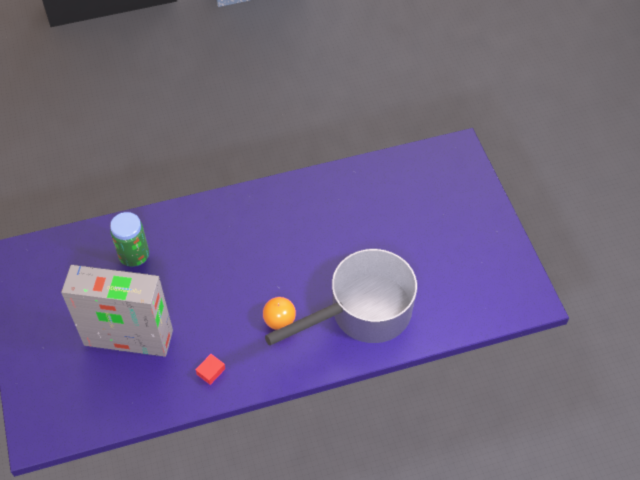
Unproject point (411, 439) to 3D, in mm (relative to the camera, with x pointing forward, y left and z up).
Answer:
(2820, -264, -575)

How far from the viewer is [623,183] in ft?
10.942

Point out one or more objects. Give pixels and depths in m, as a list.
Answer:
- box (118,310): 1.843 m
- pot (365,296): 2.052 m

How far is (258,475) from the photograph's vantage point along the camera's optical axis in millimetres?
2760

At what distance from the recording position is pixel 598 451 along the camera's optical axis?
279.8cm

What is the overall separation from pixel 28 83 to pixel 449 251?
6.863 feet

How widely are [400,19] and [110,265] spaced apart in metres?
2.056

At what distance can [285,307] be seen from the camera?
197.3 cm

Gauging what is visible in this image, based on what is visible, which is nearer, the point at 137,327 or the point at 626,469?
the point at 137,327

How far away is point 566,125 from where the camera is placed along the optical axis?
11.418 feet

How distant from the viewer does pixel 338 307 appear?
1.932 m

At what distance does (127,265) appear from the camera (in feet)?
6.862

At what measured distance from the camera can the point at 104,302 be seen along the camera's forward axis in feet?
5.986

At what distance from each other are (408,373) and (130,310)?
4.241 feet

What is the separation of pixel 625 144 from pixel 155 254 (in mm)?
1975

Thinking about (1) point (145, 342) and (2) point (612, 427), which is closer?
(1) point (145, 342)

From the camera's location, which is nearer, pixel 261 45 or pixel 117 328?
pixel 117 328

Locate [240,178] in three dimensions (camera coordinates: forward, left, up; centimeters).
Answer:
(335.0, 27.2, 21.1)
